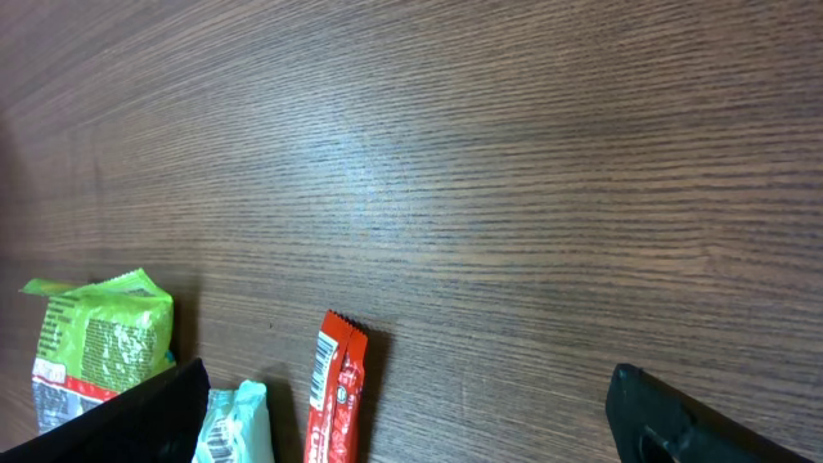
<question>To slide the green snack packet at column 107, row 323 horizontally in the image until it touches the orange-red snack packet at column 338, row 373, which way does the green snack packet at column 107, row 323 move, right or left?</question>
<answer>right</answer>
<question>Suppose the orange-red snack packet at column 338, row 373 is to be moved into the green snack packet at column 107, row 323's column of the photo. Is the needed shift toward the left?</question>
<answer>yes</answer>
